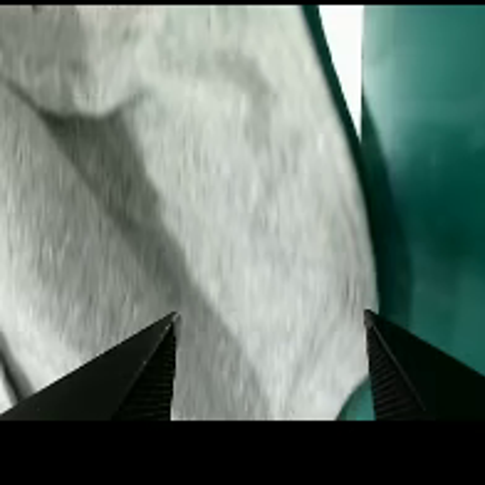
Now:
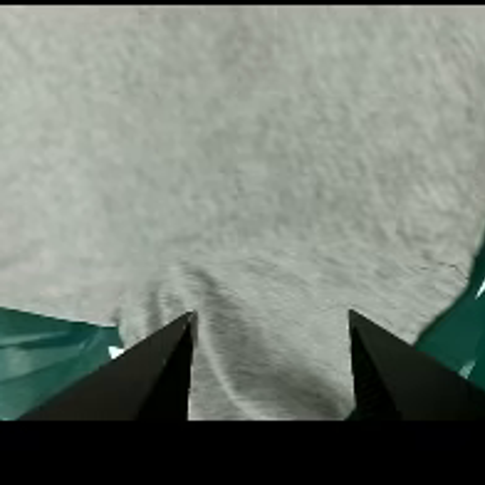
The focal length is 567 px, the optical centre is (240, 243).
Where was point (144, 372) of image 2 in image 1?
on the gripper
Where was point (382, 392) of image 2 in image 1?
on the gripper
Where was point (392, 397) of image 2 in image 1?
on the gripper
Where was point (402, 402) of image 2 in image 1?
on the gripper
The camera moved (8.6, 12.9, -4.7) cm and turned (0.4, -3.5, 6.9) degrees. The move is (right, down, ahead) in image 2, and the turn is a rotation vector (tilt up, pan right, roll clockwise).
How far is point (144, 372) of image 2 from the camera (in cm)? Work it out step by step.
Same point in image 1: it moves with the camera, so can't triangulate
Depth ≈ 12.4 cm
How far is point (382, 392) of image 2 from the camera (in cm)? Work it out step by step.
Same point in image 1: it moves with the camera, so can't triangulate
Depth ≈ 14.0 cm
